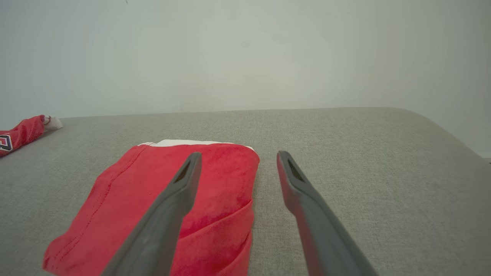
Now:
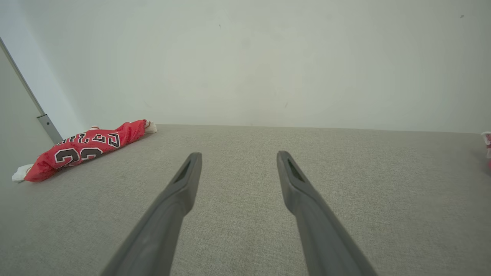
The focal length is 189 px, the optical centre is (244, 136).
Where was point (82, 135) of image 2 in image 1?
out of view
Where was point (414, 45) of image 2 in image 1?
[319, 26]
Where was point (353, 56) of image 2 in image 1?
[267, 37]
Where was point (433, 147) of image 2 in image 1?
[324, 122]
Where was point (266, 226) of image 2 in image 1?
hidden
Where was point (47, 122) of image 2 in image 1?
out of view
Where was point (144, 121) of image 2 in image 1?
[41, 117]
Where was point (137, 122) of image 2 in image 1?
[33, 119]
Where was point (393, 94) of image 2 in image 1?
[306, 74]
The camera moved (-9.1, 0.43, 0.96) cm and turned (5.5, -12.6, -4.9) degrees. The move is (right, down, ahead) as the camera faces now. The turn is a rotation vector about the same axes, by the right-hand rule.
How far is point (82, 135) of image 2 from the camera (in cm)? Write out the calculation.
Same point in image 1: out of view, so can't triangulate
Depth ≈ 43.2 cm
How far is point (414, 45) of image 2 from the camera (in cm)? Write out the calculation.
Same point in image 1: (319, 26)
Lens distortion: too large to triangulate
Depth ≈ 42.3 cm
